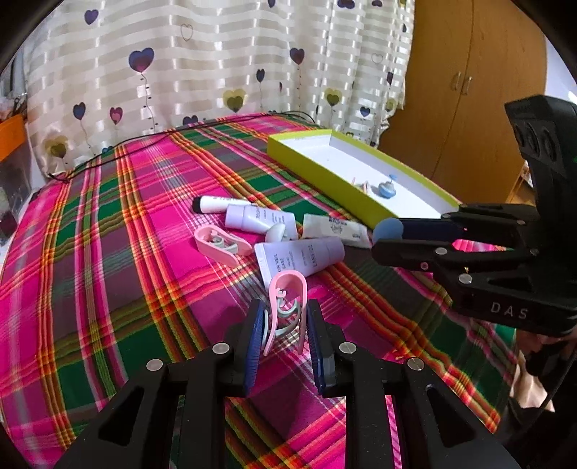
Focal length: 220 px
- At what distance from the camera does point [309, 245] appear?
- 6.8in
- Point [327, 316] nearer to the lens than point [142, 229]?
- yes
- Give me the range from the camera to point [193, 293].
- 6.2in
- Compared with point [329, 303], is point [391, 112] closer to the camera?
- no
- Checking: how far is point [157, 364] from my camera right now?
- 2.4in
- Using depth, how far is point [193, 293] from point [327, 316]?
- 4.0in
